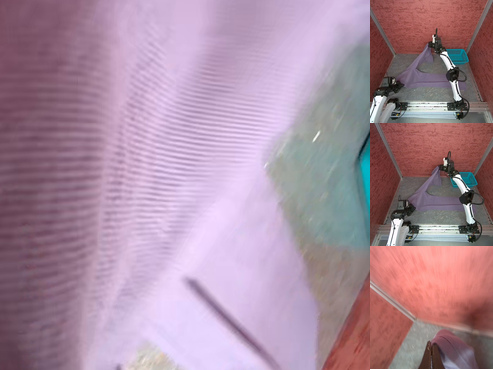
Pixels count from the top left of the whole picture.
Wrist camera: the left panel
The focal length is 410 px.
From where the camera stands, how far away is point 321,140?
521 mm

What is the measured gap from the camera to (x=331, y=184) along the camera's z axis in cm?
59.0

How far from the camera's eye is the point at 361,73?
0.562 m

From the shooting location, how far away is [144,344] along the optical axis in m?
0.348

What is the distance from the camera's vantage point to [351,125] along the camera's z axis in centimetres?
58.5
